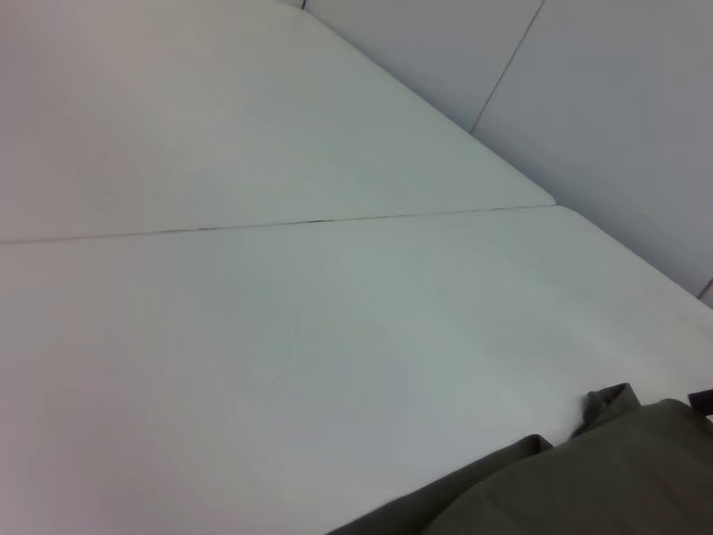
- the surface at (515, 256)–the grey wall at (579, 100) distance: 14.5 inches
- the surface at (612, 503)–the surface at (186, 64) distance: 23.1 inches
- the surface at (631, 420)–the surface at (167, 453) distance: 12.5 inches
